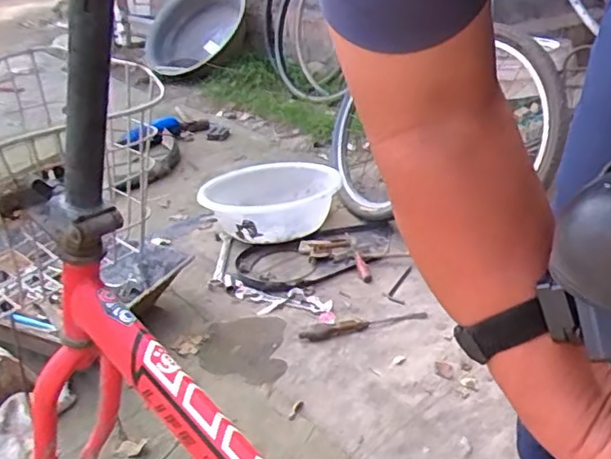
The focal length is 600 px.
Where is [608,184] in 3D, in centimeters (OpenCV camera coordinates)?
(10.4, -1.5, 20.0)

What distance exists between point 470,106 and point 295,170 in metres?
1.26

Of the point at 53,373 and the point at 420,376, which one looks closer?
the point at 53,373

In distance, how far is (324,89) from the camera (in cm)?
227.7

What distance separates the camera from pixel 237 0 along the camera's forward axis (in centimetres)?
269.8

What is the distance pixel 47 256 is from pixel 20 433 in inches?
12.53

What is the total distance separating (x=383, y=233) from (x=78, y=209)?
0.94 meters

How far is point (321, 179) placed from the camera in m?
1.45

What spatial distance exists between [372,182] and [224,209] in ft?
1.44

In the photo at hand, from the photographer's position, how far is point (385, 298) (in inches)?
46.05

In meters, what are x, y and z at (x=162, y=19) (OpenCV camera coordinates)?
(-0.555, -0.819, 2.389)

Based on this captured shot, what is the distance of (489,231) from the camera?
31.7 centimetres

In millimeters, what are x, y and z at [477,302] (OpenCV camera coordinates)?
(93, 40, 322)

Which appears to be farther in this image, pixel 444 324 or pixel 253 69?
pixel 253 69

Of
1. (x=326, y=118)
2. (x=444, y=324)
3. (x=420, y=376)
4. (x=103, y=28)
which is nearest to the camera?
(x=103, y=28)

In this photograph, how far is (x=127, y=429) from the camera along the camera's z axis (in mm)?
903

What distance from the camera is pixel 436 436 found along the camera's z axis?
84.8 cm

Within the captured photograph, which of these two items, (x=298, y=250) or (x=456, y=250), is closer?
(x=456, y=250)

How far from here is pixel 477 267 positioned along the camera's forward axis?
318 mm

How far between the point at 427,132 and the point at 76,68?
0.27 meters

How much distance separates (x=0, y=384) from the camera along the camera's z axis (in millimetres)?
910

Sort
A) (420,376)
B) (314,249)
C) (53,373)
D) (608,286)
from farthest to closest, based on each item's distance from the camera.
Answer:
(314,249)
(420,376)
(53,373)
(608,286)

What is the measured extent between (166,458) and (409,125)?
705 mm
